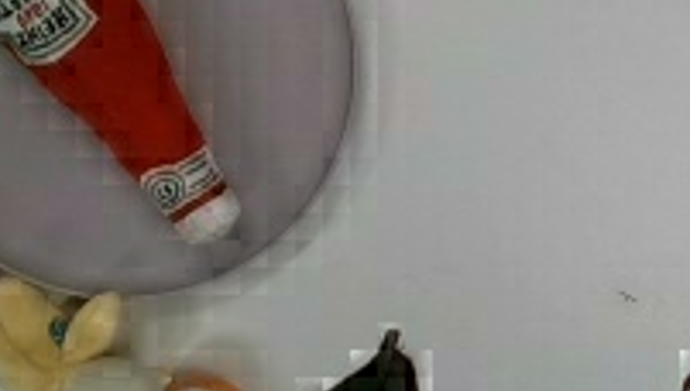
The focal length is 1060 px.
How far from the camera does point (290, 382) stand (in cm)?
56.5

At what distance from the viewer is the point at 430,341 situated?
1.868 ft

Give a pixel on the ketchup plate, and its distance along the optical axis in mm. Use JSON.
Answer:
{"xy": [296, 60], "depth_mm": 555}

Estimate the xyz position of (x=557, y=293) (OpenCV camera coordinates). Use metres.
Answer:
(0.115, 0.053, 0.573)

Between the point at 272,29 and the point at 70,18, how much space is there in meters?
0.11

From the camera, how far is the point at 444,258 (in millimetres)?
572

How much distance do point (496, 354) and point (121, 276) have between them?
0.20 metres

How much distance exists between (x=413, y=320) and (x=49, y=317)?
190 millimetres

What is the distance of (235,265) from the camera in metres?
0.55

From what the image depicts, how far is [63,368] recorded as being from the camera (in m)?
0.54

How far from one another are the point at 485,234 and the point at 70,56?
9.27 inches

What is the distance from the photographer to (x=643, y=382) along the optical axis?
572mm

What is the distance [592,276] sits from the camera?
0.57m

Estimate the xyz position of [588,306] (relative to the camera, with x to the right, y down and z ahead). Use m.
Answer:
(0.132, 0.061, 0.573)

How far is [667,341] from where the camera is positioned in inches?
22.59
